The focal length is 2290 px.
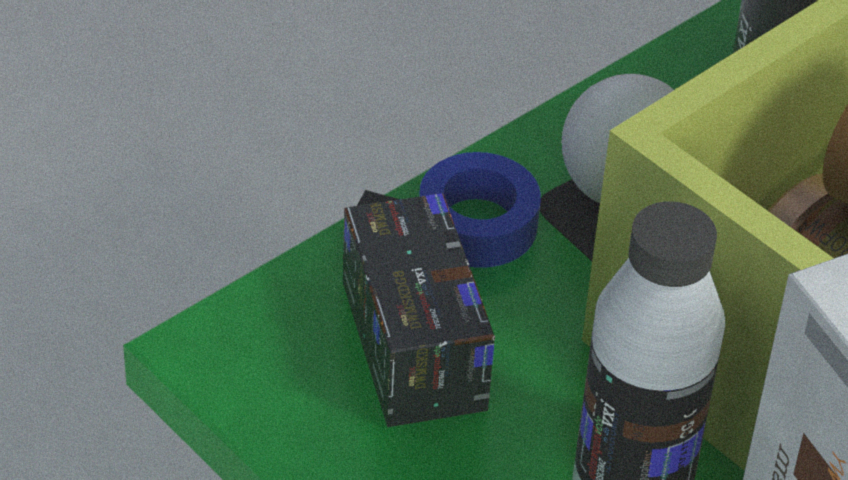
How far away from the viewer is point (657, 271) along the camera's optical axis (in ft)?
2.635

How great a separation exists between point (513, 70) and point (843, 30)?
3.499ft

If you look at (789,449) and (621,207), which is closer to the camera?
(789,449)

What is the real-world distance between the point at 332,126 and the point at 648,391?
3.700 ft

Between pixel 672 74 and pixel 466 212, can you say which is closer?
pixel 466 212

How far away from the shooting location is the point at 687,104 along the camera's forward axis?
0.891m

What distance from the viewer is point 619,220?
0.902m

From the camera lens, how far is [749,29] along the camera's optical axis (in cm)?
104.2

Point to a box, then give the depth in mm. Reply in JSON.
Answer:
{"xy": [417, 310], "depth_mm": 909}

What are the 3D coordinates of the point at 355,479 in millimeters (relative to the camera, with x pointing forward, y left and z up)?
(908, 27, -95)

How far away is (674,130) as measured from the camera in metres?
0.885

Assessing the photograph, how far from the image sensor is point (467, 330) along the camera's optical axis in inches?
35.55

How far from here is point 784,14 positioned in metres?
1.017

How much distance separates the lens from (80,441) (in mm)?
1688

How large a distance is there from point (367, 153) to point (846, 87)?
3.191 feet

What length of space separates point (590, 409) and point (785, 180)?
175 mm

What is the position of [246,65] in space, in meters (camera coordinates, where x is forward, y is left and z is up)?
(1.990, 0.154, 0.152)

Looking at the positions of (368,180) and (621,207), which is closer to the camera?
(621,207)
